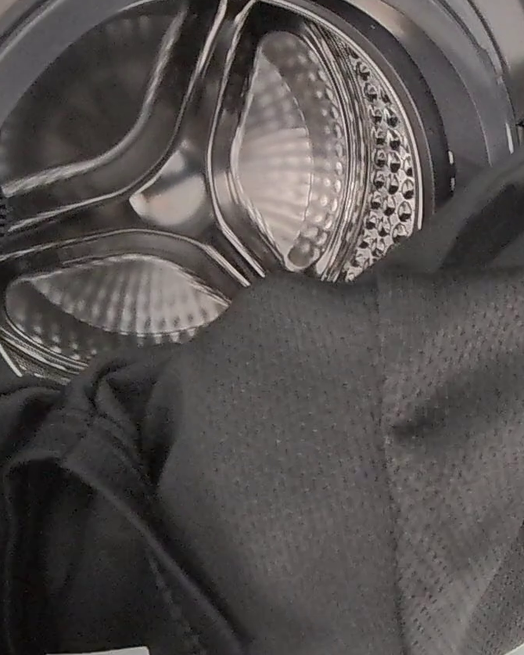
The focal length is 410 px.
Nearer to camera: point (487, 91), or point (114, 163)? point (487, 91)
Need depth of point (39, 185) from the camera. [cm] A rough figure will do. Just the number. 38
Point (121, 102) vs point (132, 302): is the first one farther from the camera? no
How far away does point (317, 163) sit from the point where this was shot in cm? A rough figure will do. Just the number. 46
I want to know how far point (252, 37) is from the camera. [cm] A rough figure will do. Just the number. 38
